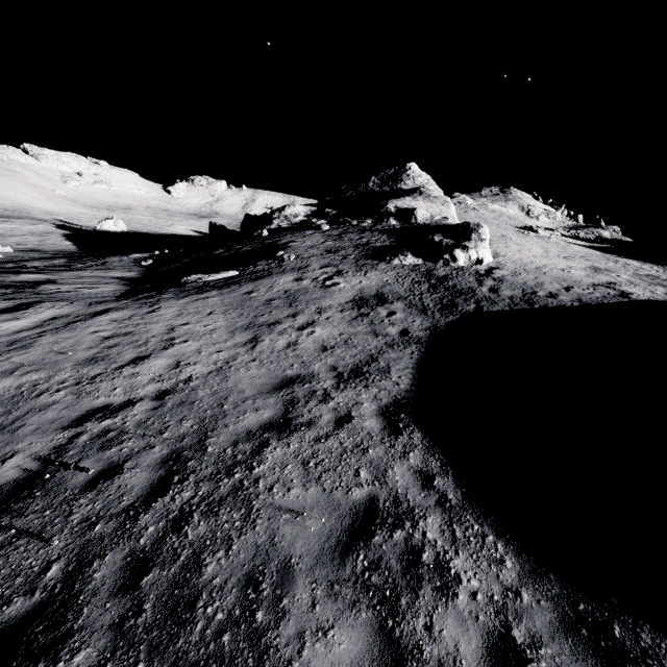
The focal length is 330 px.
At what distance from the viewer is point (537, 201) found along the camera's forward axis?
2163 inches

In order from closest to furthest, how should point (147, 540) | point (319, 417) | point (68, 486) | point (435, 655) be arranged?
point (435, 655)
point (147, 540)
point (68, 486)
point (319, 417)

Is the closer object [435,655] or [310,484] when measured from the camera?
[435,655]

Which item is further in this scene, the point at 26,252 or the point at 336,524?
the point at 26,252

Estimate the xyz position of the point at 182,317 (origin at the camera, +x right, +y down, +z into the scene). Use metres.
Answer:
(-5.42, -0.58, 11.99)

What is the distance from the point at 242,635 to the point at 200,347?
295 inches

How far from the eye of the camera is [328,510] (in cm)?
479

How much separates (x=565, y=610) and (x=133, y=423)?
7.26 metres

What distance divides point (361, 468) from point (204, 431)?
303cm

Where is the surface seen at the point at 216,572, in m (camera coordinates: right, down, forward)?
(-1.40, 2.86, 3.99)

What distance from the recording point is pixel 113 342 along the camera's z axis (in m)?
9.68

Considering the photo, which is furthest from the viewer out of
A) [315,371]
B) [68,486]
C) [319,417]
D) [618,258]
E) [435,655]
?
[618,258]

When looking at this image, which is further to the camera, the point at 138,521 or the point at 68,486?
the point at 68,486

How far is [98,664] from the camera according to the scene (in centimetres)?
324

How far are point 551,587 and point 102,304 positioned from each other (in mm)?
14919

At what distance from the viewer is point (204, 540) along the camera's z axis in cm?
437

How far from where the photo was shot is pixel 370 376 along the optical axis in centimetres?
864

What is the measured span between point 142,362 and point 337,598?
24.3ft

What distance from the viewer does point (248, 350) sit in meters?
9.76

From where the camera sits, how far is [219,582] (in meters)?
3.89

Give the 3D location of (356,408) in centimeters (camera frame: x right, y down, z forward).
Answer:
(51, 162, 725)

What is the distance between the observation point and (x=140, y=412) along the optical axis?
6.95 metres

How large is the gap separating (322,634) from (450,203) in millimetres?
40738
